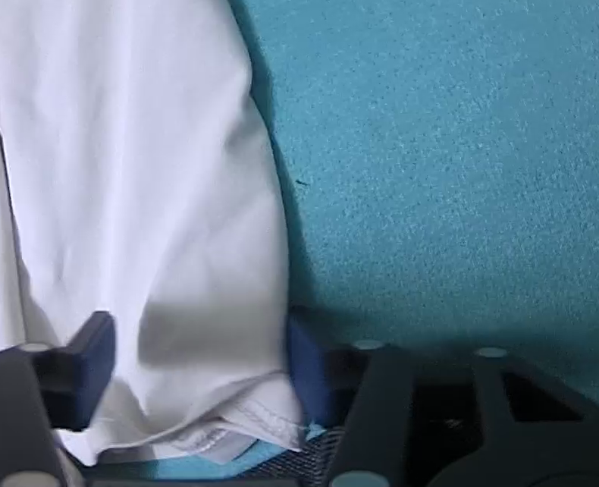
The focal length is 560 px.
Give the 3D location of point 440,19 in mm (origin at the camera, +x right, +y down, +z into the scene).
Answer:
(44, -65, 155)

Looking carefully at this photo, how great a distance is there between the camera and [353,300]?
0.172 m

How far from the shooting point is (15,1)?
21.6 cm

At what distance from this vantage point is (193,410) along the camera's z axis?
15.5cm

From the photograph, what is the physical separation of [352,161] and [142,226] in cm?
7.7

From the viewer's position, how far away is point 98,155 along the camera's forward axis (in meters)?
0.205

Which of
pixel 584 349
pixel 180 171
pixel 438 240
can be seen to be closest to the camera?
pixel 584 349

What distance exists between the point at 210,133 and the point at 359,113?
49 millimetres

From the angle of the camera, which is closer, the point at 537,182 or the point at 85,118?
the point at 537,182

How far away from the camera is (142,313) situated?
17.7 centimetres

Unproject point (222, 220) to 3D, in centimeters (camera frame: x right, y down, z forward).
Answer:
(-2.5, -0.7, 17.9)

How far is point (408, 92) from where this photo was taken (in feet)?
0.530

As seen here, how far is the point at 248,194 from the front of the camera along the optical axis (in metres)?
0.180

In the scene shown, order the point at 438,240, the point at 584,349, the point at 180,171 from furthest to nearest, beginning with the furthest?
the point at 180,171 > the point at 438,240 > the point at 584,349

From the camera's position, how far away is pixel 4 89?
21.1 cm

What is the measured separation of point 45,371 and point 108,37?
0.496ft

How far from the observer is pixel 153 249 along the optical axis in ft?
0.613

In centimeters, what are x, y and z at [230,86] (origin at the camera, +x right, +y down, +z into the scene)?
(-2.2, -5.2, 18.0)

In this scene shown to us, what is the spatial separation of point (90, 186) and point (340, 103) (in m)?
0.101

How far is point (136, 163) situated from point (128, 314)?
0.177ft

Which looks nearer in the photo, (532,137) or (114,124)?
(532,137)

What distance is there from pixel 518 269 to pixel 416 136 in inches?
1.90
